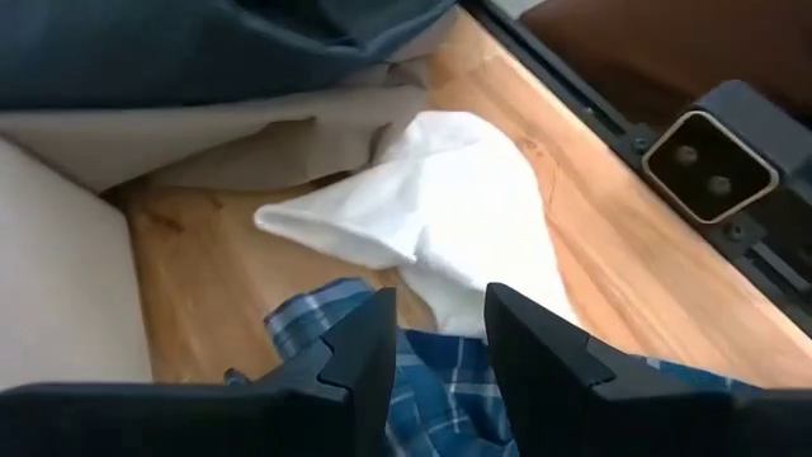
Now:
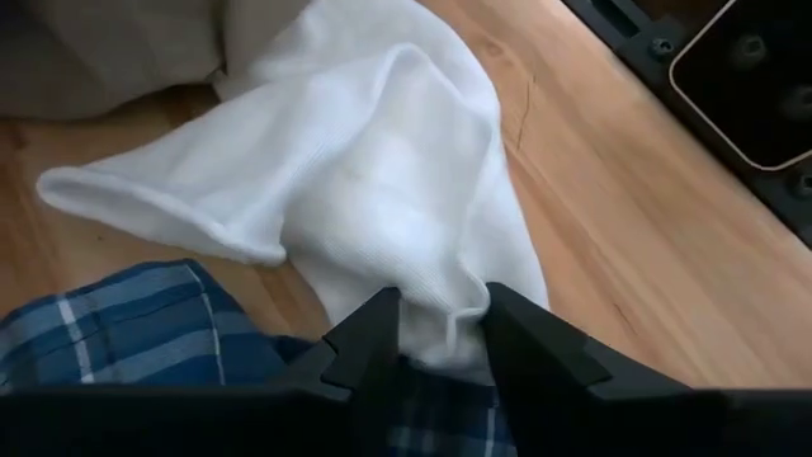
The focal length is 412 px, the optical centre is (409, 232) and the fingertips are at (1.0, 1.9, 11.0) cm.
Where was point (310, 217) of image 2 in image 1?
[424, 243]
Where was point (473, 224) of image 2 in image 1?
[524, 259]
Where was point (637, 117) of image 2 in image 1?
[626, 189]
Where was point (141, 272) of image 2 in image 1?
[341, 282]
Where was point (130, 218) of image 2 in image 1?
[313, 238]
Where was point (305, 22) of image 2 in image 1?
[408, 129]
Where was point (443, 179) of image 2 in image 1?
[505, 230]
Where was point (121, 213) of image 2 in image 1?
[307, 235]
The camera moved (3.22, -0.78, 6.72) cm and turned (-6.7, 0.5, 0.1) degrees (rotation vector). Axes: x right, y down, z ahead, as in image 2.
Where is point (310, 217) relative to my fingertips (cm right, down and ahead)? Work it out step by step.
Match in image 1: (424, 243)
Lens distortion: small
Without the rotation = (424, 243) rotated by (6.7, -0.5, -0.1) degrees = (420, 195)
Disparity in x = 420 - 310 = 110 px
Pixels from centre = 420 - 409 = 11 px
Depth = (focal length * move right - pixels from centre * move ahead) / disparity = (412 * 3.22 - 11 * 6.72) / 110 = (1326.64 - 73.92) / 110 = 1252.72 / 110 = 11.4 cm
Right of the camera = (x - centre x) * depth / focal length = (310 - 409) * 11.4 / 412 = -2.7 cm
Down from the camera = (y - centre y) * depth / focal length = (217 - 232) * 11.4 / 412 = -0.4 cm
From the fingertips = (right, down, depth) - fingertips = (-2.7, -0.4, 11.4) - (1.0, 1.9, 11.0) = (-3.7, -2.3, 0.4) cm
Between the fingers? no
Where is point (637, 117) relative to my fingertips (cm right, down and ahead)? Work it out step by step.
Match in image 1: (626, 189)
Lens distortion: small
Without the rotation = (626, 189) rotated by (6.7, -0.5, -0.1) degrees = (625, 139)
Disparity in y = 139 - 117 = 22 px
Pixels from centre = 139 - 232 = -93 px
Depth = (focal length * move down - pixels from centre * move ahead) / disparity = (412 * (-0.78) - (-93) * 6.72) / 22 = (-321.36 - (-624.96)) / 22 = 303.6 / 22 = 13.8 cm
Right of the camera = (x - centre x) * depth / focal length = (637 - 409) * 13.8 / 412 = 7.6 cm
Down from the camera = (y - centre y) * depth / focal length = (117 - 232) * 13.8 / 412 = -3.9 cm
From the fingertips = (right, down, depth) - fingertips = (7.6, -3.9, 13.8) - (1.0, 1.9, 11.0) = (6.6, -5.8, 2.8) cm
Between the fingers? no
